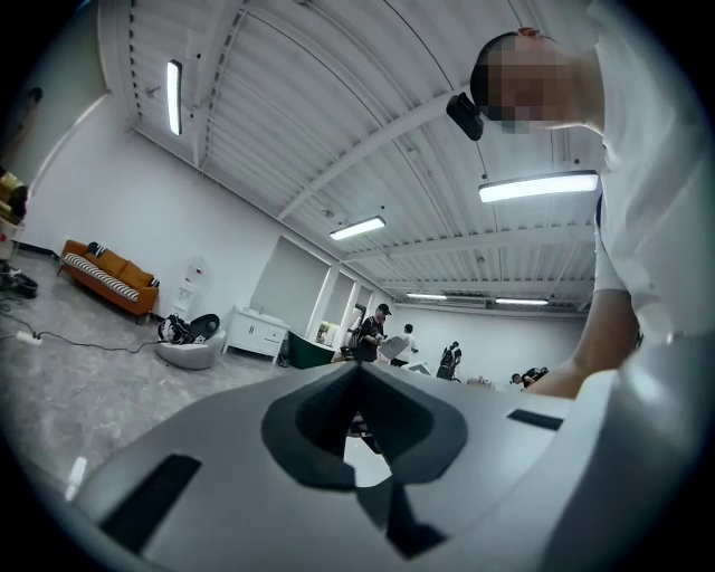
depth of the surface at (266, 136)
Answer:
Approximately 1.632 metres.
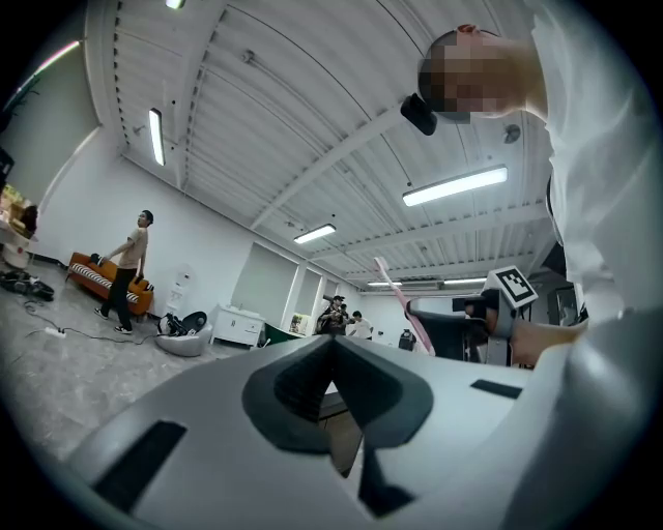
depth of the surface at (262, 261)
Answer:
Approximately 4.042 metres.
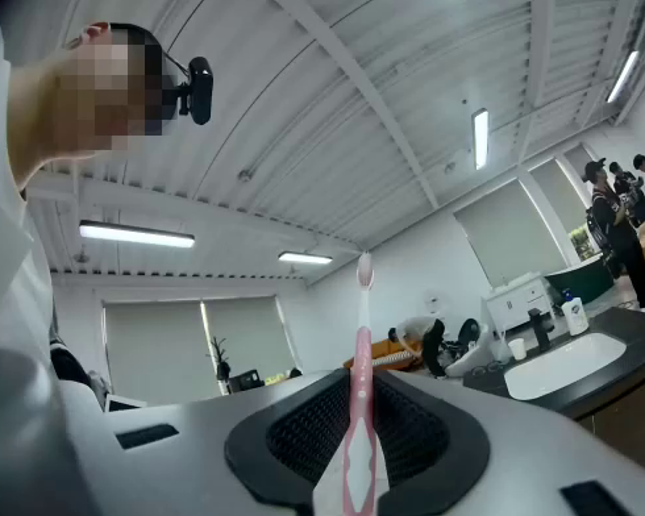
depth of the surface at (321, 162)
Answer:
Approximately 2.153 metres.
